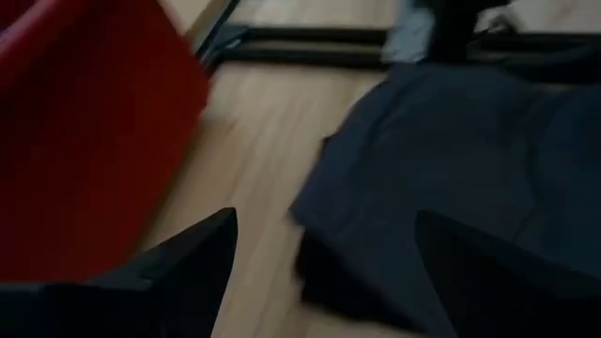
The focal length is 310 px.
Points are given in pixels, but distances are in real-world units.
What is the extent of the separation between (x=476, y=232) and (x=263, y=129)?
1.252 feet

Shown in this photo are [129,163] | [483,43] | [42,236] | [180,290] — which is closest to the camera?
[180,290]

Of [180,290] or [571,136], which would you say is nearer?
[180,290]

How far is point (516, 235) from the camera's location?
24.2 cm

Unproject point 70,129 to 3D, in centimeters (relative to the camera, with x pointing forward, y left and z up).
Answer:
(25.6, 19.7, 3.6)

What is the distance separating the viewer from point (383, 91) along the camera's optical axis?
32.0cm

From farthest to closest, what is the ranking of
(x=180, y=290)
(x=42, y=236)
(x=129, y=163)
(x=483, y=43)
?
(x=483, y=43) > (x=129, y=163) > (x=42, y=236) > (x=180, y=290)

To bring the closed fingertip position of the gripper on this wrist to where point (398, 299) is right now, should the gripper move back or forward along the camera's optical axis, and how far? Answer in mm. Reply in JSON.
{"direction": "forward", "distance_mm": 136}

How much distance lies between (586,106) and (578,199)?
0.273ft

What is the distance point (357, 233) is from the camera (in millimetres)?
266

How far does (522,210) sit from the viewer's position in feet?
0.813

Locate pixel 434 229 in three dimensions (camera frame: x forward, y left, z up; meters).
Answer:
(0.094, -0.041, -0.018)

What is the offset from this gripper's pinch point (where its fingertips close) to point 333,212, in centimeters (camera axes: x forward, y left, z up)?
(16.2, -1.8, -1.7)

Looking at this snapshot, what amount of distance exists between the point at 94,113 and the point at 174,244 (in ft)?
0.862

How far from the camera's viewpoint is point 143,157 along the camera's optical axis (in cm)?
33.9

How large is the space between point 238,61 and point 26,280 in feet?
1.385

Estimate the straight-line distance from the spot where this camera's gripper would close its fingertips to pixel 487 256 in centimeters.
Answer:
5.1

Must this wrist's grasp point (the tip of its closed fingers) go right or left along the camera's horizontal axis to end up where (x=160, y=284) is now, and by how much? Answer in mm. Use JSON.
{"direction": "left", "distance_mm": 38}

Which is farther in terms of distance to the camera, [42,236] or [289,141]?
[289,141]

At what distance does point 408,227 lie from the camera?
27.1 centimetres

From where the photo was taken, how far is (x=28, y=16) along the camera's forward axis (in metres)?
0.213

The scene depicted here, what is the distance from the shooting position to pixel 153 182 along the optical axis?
36.3 centimetres

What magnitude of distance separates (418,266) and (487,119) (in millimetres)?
156

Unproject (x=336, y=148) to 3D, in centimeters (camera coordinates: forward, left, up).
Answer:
(30.2, -3.4, 2.3)

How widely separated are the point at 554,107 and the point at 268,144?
0.318 meters

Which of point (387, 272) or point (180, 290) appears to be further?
point (387, 272)

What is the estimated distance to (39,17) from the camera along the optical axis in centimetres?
21.5
